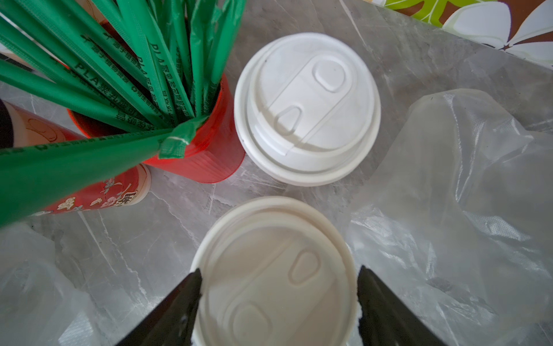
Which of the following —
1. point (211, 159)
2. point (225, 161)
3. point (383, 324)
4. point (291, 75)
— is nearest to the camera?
point (383, 324)

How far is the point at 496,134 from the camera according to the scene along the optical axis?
9.07 inches

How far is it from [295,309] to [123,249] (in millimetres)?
272

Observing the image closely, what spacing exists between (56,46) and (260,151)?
14.2 cm

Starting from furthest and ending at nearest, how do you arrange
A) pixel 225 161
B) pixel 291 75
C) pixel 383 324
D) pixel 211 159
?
1. pixel 225 161
2. pixel 211 159
3. pixel 291 75
4. pixel 383 324

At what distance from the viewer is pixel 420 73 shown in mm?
316

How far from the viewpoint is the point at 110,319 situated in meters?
0.246

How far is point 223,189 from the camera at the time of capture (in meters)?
0.276

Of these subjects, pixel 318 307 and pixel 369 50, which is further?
pixel 369 50

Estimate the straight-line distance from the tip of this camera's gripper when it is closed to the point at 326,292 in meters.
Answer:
0.024

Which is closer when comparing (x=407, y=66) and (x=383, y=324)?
(x=383, y=324)

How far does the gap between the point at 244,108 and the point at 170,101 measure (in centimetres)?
10.4

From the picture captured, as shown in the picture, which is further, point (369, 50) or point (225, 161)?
point (369, 50)

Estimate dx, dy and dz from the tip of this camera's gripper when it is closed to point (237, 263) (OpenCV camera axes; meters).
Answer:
(-0.019, -0.009, 0.001)

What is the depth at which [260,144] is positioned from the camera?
0.355 ft

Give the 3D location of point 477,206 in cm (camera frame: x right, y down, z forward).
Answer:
(25.9, 4.0, 24.7)

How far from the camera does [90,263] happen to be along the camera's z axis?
0.255 m

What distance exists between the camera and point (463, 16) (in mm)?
326

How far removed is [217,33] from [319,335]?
0.476 ft

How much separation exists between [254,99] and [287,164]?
0.123 ft

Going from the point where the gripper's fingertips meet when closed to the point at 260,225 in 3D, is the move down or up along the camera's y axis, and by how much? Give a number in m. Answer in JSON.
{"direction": "up", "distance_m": 0.025}

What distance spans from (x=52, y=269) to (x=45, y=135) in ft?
0.728

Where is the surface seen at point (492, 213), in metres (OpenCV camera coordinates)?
(0.273, 0.048, 0.243)

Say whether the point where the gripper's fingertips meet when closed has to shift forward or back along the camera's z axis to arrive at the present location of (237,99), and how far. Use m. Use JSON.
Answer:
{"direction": "forward", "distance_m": 0.018}

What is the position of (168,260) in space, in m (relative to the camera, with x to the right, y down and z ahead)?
(-0.143, 0.110, 0.259)

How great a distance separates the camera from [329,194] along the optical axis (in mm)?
281

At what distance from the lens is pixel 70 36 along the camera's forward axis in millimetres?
121
